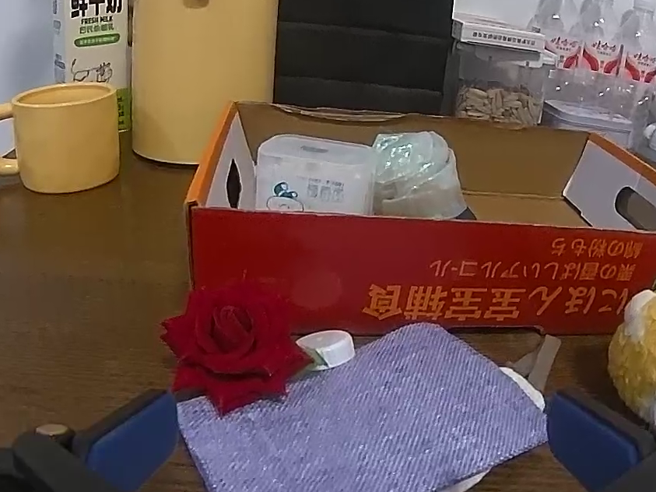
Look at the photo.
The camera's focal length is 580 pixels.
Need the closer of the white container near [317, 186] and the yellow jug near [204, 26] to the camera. the white container
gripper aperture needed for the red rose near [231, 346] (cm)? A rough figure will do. about 5 cm
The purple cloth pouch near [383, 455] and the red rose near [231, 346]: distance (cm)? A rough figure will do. about 7 cm
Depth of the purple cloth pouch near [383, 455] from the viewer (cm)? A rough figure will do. about 21 cm
